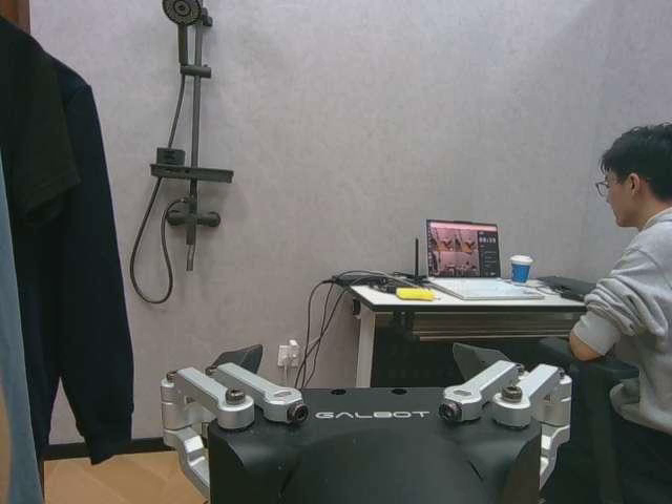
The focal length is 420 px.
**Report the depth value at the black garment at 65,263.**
Approximately 1.8 feet

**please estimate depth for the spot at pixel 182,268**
Approximately 5.2 feet

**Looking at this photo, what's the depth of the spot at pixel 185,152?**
Approximately 5.0 feet

